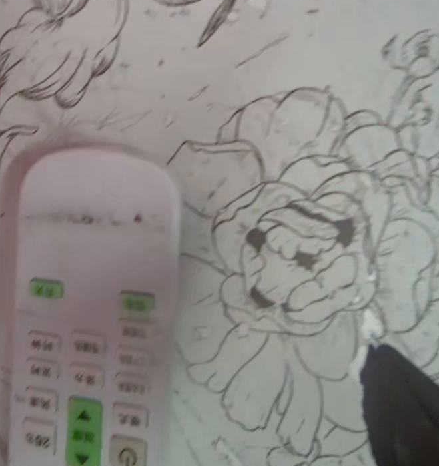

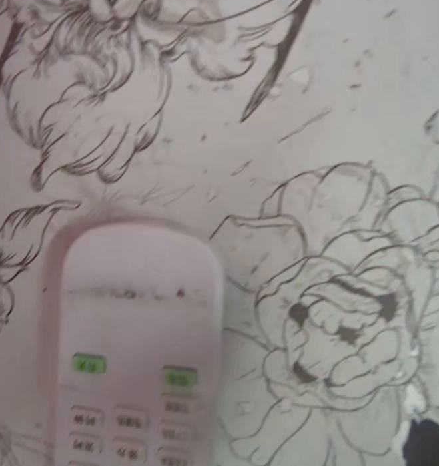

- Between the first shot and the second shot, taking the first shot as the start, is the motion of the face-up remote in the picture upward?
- No.
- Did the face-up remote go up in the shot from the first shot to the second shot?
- No.
